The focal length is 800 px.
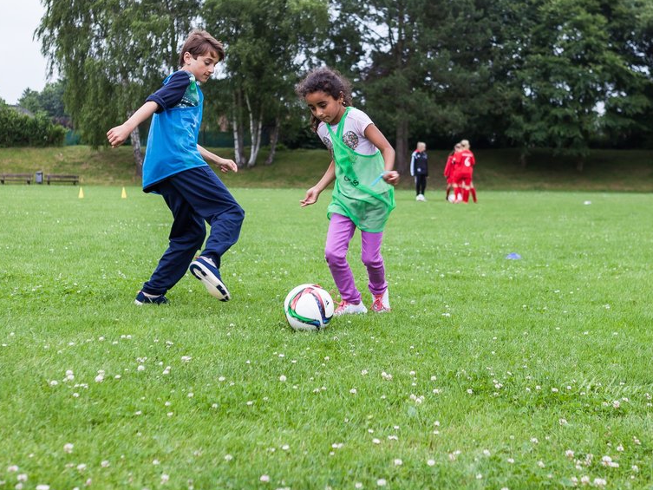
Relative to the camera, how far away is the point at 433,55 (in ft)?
159

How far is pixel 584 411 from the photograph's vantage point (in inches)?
164

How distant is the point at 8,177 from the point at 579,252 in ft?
134

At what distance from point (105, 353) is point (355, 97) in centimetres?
4462

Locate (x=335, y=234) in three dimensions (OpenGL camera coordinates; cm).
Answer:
(7, 9, -677)

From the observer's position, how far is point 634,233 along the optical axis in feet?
49.4

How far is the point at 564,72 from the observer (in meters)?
52.1

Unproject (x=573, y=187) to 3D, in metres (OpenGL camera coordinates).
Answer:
(16.06, 3.72, -51.49)

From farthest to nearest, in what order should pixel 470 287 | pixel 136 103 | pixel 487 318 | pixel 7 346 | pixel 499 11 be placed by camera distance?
pixel 499 11, pixel 136 103, pixel 470 287, pixel 487 318, pixel 7 346

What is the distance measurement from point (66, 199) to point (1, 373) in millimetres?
23789

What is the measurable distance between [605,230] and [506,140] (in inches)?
1796

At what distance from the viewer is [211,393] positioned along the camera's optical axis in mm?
4246

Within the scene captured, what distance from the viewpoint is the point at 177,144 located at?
6863 millimetres

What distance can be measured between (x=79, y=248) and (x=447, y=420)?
8.44 metres

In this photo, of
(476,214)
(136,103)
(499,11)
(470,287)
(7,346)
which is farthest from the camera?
(499,11)

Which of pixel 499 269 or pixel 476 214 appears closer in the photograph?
pixel 499 269

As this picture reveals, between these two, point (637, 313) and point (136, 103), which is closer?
point (637, 313)

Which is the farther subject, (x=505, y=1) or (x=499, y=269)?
(x=505, y=1)

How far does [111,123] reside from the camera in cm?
4432

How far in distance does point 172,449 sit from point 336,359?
72.0 inches

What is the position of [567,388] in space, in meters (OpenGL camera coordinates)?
(1.35, -0.80, -4.50)

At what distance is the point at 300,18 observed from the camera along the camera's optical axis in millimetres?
44428

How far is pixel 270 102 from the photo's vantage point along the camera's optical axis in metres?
47.5
